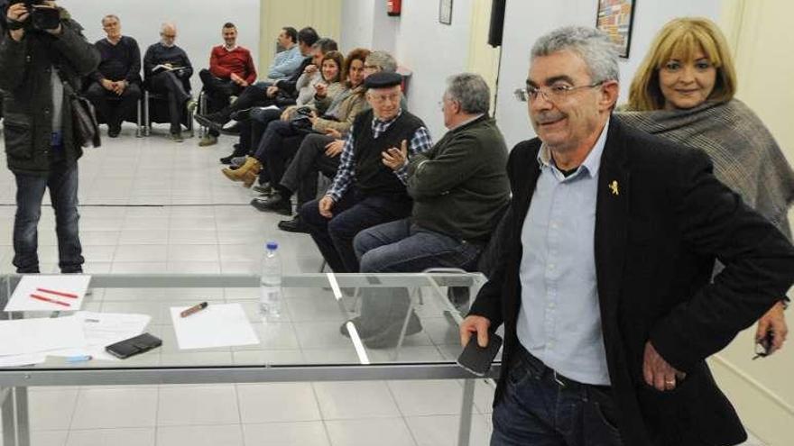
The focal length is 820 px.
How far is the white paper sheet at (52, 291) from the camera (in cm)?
226.6
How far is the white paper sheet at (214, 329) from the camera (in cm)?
213.1
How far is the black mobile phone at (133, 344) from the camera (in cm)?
196.5
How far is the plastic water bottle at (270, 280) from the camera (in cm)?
245.3
